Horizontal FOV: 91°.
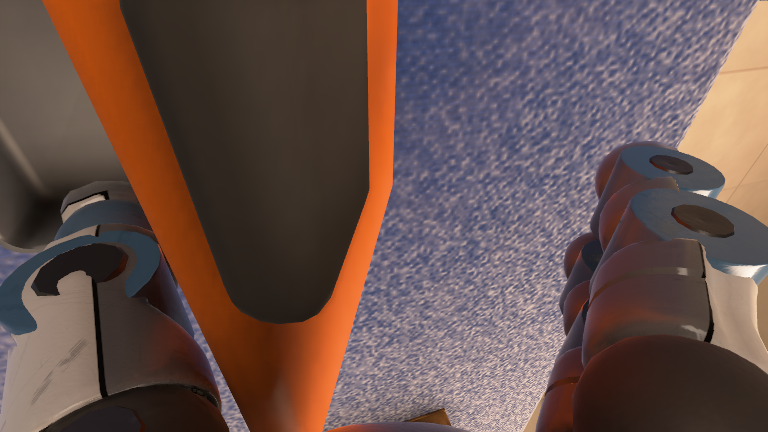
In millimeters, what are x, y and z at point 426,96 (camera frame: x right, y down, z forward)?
(25, -70, 223)

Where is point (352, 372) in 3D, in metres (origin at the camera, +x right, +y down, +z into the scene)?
(-0.031, 0.156, 0.380)

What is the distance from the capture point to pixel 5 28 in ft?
0.480

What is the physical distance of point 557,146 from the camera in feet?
0.919

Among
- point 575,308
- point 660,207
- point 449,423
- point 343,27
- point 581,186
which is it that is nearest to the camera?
point 343,27

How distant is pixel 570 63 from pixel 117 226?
0.835 feet

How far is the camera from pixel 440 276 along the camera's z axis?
13.01 inches

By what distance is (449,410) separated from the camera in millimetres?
514

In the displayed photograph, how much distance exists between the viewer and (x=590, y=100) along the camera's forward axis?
0.263 metres

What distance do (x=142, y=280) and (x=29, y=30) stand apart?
0.148 m

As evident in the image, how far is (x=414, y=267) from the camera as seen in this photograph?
0.313 m

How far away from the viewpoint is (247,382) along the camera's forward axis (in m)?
0.061

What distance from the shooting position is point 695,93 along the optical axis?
0.956ft

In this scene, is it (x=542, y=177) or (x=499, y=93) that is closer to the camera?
(x=499, y=93)

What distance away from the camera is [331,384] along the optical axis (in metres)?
0.101

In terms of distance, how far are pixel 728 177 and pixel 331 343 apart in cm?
237.1

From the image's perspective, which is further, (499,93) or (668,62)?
(668,62)

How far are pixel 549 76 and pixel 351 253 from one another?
20.2 cm

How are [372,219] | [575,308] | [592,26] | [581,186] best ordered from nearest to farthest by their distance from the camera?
[575,308] → [372,219] → [592,26] → [581,186]

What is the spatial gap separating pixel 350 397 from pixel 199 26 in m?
0.440

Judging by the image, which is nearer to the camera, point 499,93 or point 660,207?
point 660,207

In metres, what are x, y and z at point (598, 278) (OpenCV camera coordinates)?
(0.039, 0.011, 0.070)

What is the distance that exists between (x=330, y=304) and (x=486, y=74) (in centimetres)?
18.7
